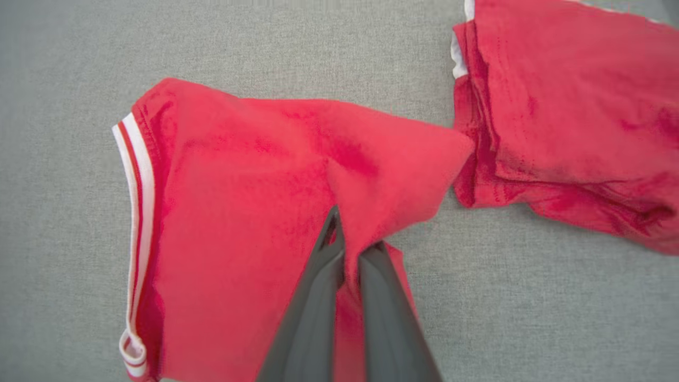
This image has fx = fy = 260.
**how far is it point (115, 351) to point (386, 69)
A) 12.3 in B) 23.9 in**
A)

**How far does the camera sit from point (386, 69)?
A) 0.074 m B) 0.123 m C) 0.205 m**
C)

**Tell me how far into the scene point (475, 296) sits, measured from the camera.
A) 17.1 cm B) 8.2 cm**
A)

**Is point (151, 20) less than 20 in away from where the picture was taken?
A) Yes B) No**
A)

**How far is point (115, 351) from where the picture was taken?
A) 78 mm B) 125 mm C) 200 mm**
C)

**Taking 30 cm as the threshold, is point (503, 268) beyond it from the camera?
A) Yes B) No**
B)

